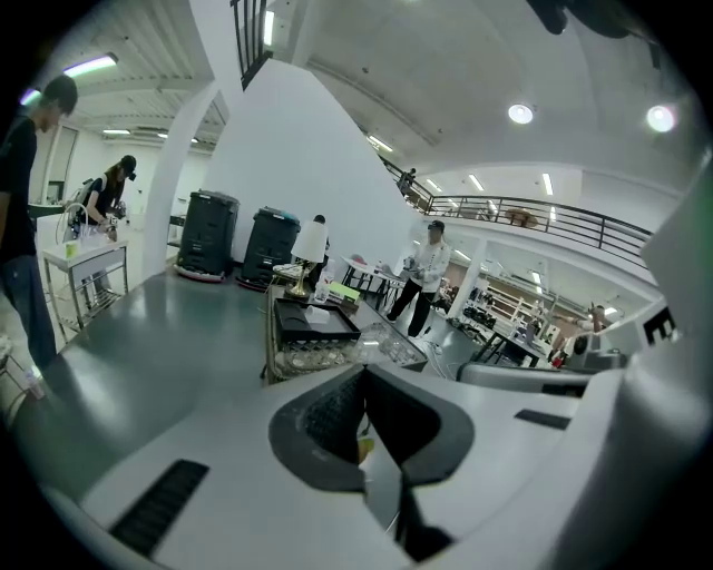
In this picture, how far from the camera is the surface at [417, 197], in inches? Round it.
211in
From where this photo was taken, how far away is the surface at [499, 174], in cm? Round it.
339cm
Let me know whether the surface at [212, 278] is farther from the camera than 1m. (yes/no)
yes
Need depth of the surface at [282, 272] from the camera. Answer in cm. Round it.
162cm
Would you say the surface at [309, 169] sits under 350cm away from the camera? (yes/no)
yes
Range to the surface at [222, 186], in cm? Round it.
186cm
